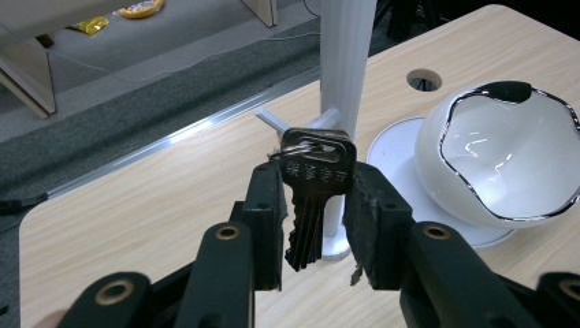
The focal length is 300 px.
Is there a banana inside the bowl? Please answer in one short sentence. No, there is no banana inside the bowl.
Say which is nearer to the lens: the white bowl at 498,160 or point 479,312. point 479,312
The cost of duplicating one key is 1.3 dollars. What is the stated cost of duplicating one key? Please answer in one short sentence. The stated cost of duplicating one key is 1.3 dollars.
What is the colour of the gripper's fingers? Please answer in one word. Black
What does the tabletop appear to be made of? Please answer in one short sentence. The tabletop appears to be made of wood or a wood-effect laminate.
